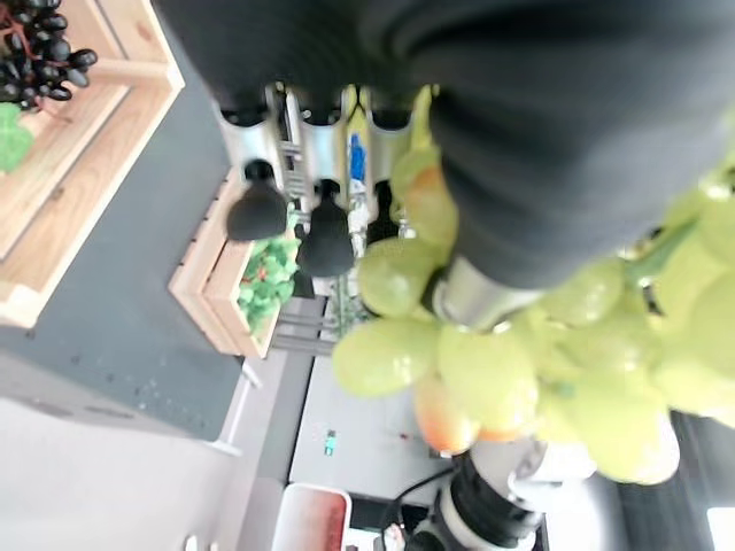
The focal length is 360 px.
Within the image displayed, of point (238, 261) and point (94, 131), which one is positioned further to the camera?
point (238, 261)

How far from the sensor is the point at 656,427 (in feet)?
0.365

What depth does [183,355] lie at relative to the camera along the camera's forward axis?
62.8cm

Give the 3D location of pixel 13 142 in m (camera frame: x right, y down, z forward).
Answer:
(-0.309, -0.131, 0.303)

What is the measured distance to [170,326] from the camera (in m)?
0.587

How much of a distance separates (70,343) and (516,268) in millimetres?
488

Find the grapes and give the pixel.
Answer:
(482, 366)

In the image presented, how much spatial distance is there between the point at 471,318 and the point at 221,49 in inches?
3.12

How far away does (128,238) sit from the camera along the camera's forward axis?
482mm

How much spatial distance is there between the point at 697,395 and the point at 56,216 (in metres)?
0.388

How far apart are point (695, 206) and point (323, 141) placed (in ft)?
0.386

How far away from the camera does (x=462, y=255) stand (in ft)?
0.257

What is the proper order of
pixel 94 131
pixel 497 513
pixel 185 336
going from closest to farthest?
pixel 497 513
pixel 94 131
pixel 185 336

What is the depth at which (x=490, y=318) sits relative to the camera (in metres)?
0.089

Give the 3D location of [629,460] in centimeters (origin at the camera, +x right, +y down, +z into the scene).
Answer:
(8.0, 5.2, 11.5)

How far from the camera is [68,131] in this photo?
1.099 feet

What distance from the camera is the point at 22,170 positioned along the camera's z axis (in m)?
0.303

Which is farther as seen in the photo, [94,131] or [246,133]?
[94,131]
